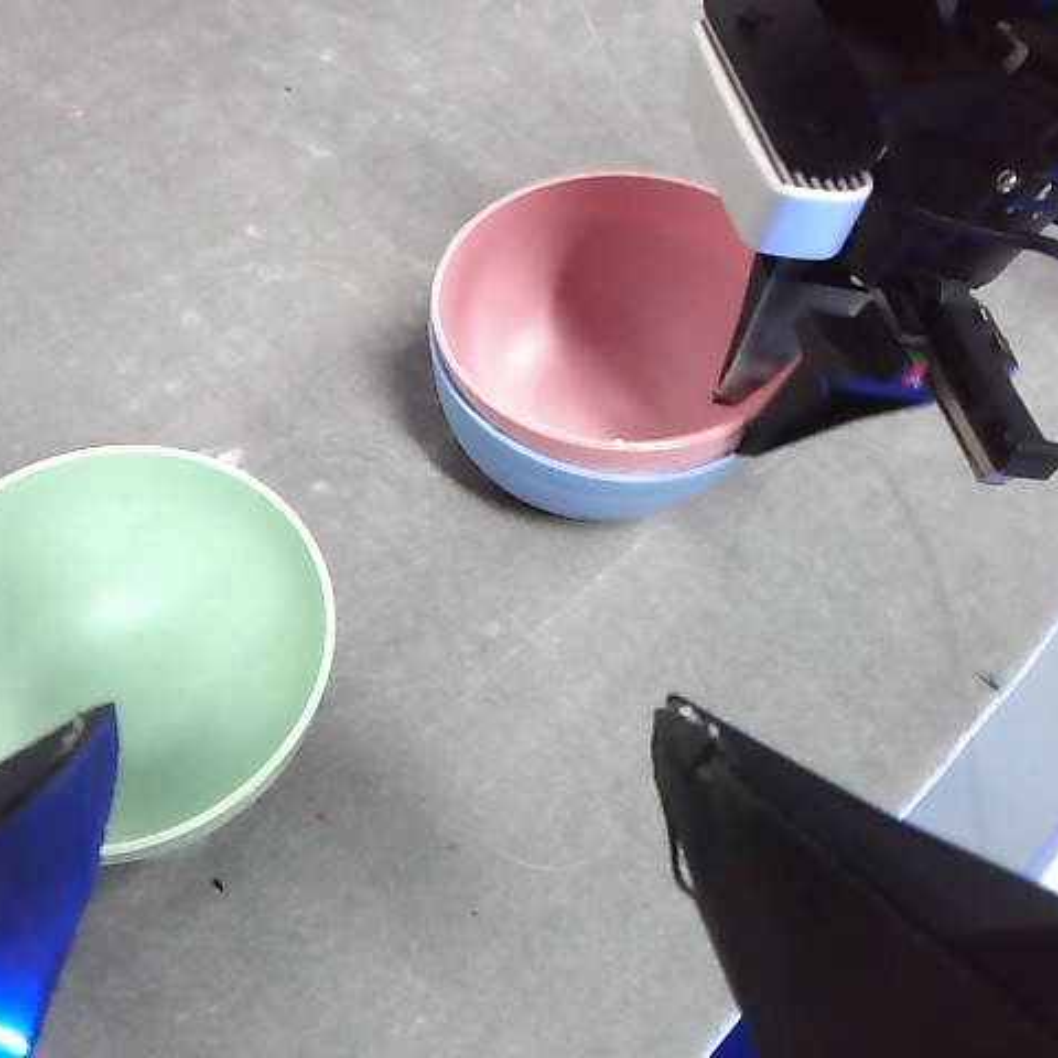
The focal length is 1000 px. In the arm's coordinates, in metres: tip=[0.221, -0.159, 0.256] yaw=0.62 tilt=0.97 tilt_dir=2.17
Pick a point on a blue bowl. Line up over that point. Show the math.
Blue bowl: at (556, 486)
Where the gripper would land: (377, 1037)
Error right in the image ≈ 0.071 m
Error up in the image ≈ 0.185 m
Image right, in the arm's axes = (cos(yaw), sin(yaw)) = (cos(0.62), sin(0.62)) = (0.814, 0.581)
Image up, in the arm's axes = (-sin(yaw), cos(yaw)) = (-0.581, 0.814)
Move = error right × image right + error up × image up = 0.071 × (0.814, 0.581) + 0.185 × (-0.581, 0.814) = (-0.050, 0.192) m
New position = tip + move = (0.221, -0.159) + (-0.050, 0.192) = (0.171, 0.033) m
Length of the move = √((-0.050)² + 0.192²) = 0.198 m
Lined up before the move (within 0.02 m)? 0.198 ≥ 0.02, so no
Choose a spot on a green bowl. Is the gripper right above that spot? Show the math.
Green bowl: at (139, 578)
Where the gripper would land: (377, 1037)
Error right in the image ≈ -0.095 m
Error up in the image ≈ 0.161 m
Image right, in the arm's axes = (cos(yaw), sin(yaw)) = (cos(0.62), sin(0.62)) = (0.814, 0.581)
Image up, in the arm's axes = (-sin(yaw), cos(yaw)) = (-0.581, 0.814)
Move = error right × image right + error up × image up = -0.095 × (0.814, 0.581) + 0.161 × (-0.581, 0.814) = (-0.171, 0.076) m
New position = tip + move = (0.221, -0.159) + (-0.171, 0.076) = (0.050, -0.083) m
Length of the move = √((-0.171)² + 0.076²) = 0.187 m
Lined up (within 0.02 m)? 0.187 ≥ 0.02, so no
